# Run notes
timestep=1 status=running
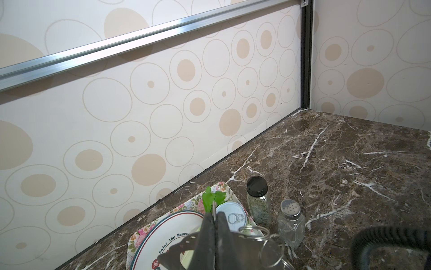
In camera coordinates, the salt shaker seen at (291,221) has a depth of 26.4 centimeters.
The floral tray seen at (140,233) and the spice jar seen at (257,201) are 32.8 centimeters apart.
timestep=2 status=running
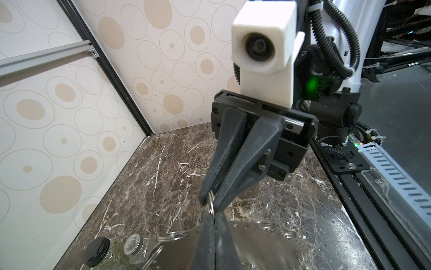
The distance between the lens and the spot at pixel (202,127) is 68.6 centimeters.
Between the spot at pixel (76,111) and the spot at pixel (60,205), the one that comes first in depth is the spot at pixel (60,205).
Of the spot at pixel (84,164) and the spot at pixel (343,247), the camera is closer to the spot at pixel (343,247).
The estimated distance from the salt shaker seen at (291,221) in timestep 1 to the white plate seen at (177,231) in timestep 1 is 26.9 centimeters.
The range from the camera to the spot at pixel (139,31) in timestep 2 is 59.6 centimeters.
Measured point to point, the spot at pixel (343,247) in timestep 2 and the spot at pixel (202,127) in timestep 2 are 55.1 centimeters apart.
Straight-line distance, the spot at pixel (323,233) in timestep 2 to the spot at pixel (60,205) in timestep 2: 70.3 centimeters.
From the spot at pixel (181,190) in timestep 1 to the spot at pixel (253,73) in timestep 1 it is 48.2 centimeters.
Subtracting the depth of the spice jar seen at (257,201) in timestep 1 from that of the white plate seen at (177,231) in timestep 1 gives 7.0 centimeters.
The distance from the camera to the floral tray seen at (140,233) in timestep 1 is 40.5 centimeters.
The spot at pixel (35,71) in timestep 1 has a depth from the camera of 28.8 centimeters.
